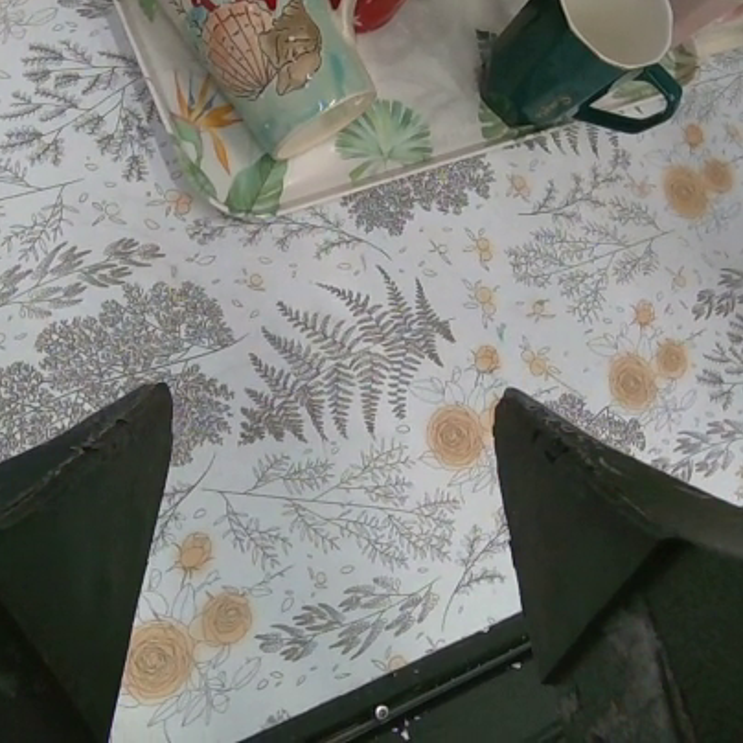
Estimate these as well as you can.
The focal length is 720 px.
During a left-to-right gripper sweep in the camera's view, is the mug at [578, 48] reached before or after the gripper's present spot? after
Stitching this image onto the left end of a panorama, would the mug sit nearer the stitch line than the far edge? yes
